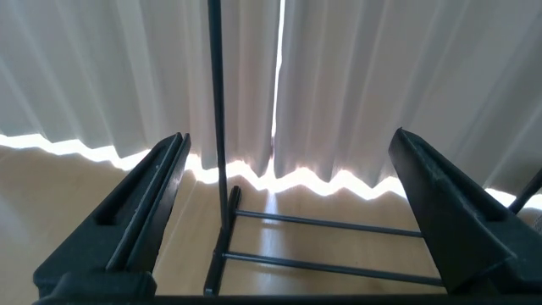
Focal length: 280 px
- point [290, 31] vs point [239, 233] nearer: Point [290, 31]
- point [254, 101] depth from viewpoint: 35.8 in
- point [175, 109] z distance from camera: 38.4 in
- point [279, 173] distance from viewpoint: 41.9 in
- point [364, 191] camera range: 41.0 in
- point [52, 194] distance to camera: 37.9 in
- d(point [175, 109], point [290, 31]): 19.1 in
